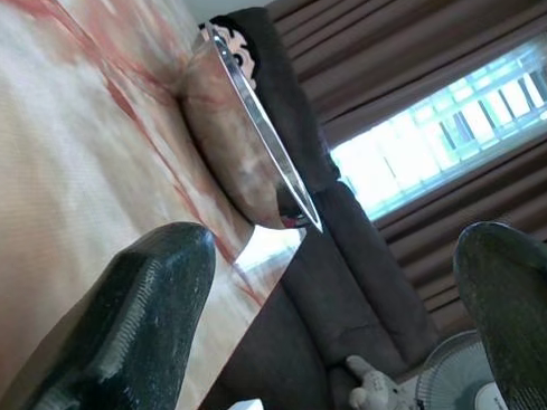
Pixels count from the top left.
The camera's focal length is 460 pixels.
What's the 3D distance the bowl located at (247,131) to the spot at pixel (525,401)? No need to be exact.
roughly 25 centimetres

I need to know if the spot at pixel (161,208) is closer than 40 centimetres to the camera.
yes

